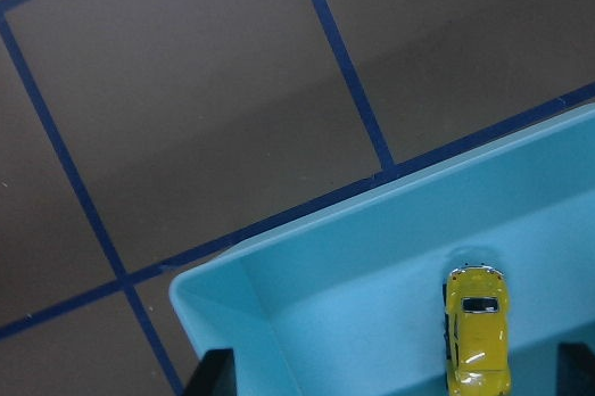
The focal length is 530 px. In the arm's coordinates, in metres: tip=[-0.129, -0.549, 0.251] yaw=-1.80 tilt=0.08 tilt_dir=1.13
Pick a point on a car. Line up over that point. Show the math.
Car: at (473, 290)
Where the gripper would land: (395, 220)
Gap right in the picture: about 0.056 m
Gap up in the picture: about -0.047 m
Picture right, in the arm's axes = (cos(yaw), sin(yaw)) = (cos(-1.80), sin(-1.80)) = (-0.227, -0.974)
Picture up, in the arm's axes = (-sin(yaw), cos(yaw)) = (0.974, -0.227)
Move = gap right * picture right + gap up * picture up = 0.056 * (-0.227, -0.974) + (-0.047) * (0.974, -0.227) = (-0.058, -0.044) m
Target = tip + move = (-0.129, -0.549) + (-0.058, -0.044) = (-0.187, -0.593) m
Length of the move = sqrt((-0.058)^2 + (-0.044)^2) = 0.073 m
Lined up already (within 0.02 m)? 0.073 >= 0.02, so no
